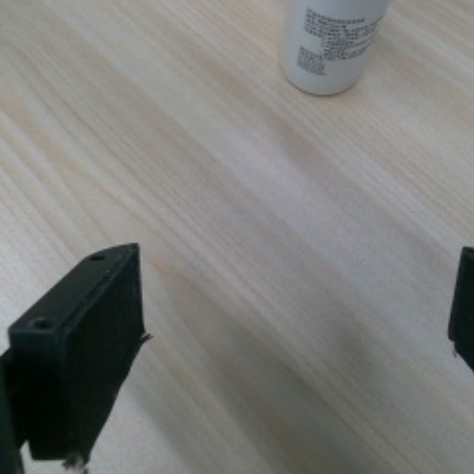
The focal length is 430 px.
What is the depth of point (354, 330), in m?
0.132
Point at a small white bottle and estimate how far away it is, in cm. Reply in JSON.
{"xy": [332, 24], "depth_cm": 12.4}
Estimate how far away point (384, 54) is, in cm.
16.3
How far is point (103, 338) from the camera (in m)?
0.076
